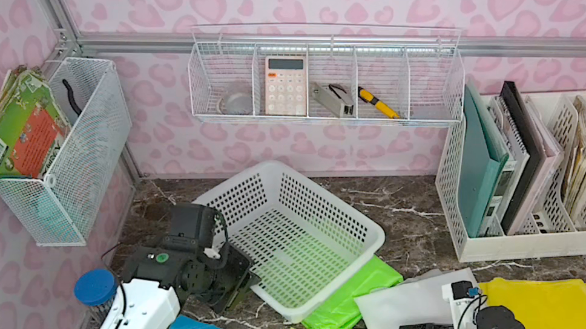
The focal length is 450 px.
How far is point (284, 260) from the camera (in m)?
0.94
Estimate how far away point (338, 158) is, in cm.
123.4
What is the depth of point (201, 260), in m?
0.65
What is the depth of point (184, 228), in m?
0.62
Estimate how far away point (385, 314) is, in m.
0.93
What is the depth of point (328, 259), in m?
0.95
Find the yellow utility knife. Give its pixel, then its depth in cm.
(363, 94), 100.6 cm
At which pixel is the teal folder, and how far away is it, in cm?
(483, 161), 83.4 cm
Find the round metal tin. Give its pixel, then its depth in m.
(231, 102), 0.954 m
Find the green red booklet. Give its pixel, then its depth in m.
(28, 123), 0.744 m
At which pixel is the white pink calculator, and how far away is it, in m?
(286, 81), 0.966 m
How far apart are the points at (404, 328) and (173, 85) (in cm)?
76.0
